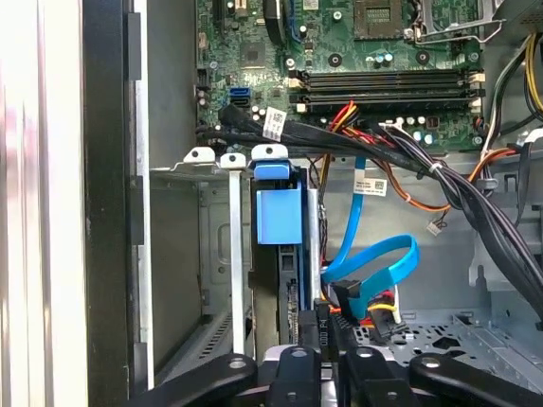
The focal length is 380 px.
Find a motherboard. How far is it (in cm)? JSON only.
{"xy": [306, 33], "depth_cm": 32.3}
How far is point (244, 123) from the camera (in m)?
0.262
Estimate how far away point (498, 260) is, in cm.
21.1
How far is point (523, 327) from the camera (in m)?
0.272
